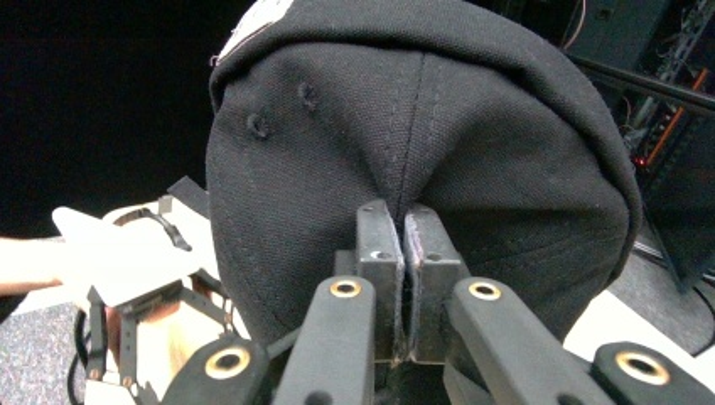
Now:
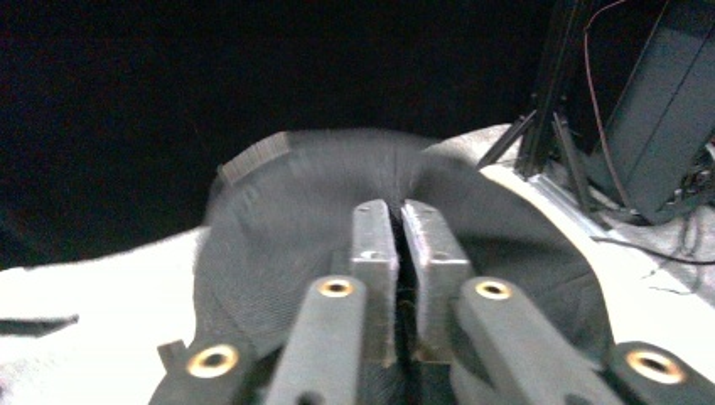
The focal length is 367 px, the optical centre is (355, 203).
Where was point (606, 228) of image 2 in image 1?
hidden
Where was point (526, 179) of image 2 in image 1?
hidden
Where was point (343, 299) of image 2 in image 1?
on the gripper
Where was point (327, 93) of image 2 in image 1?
hidden
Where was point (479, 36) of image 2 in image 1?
hidden
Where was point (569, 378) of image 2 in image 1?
on the gripper
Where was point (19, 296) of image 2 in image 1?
out of view
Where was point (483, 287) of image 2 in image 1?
on the gripper
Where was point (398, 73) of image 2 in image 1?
hidden
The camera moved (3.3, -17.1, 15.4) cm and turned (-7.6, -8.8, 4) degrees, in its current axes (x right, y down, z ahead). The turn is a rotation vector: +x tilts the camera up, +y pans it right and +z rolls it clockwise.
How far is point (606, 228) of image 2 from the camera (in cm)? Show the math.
Match in image 1: hidden, so can't triangulate
Estimated depth ≈ 128.3 cm
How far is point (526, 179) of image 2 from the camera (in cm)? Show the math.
Match in image 1: hidden, so can't triangulate
Estimated depth ≈ 149.3 cm
